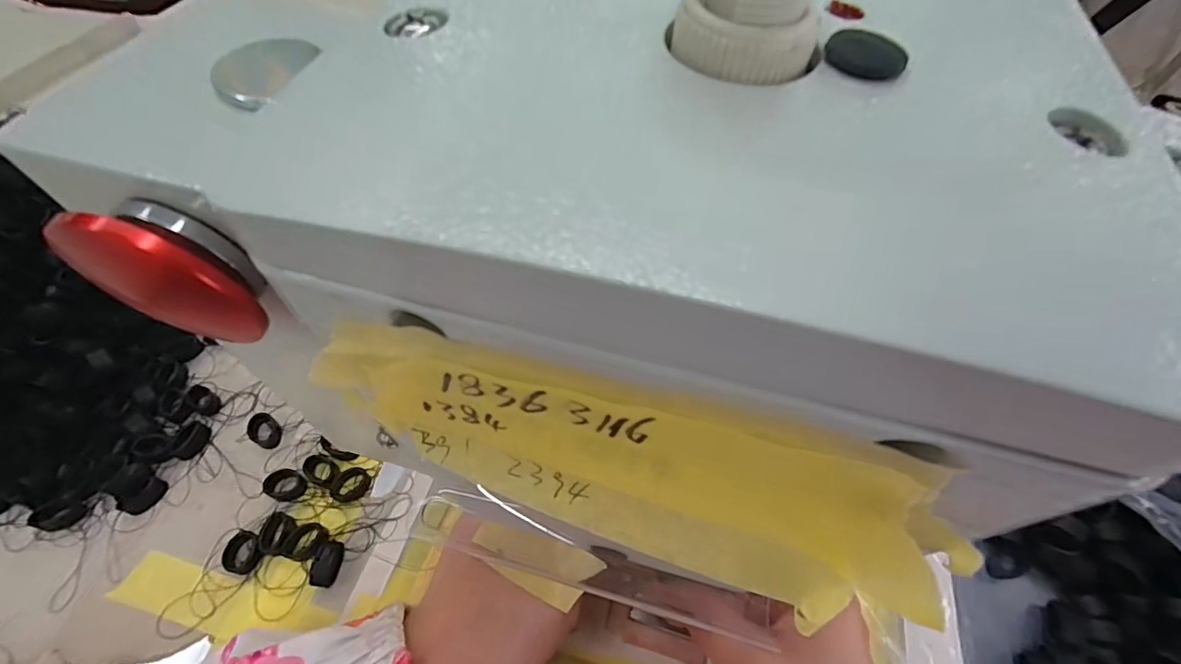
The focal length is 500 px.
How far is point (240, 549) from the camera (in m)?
0.258
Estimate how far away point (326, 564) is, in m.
0.256
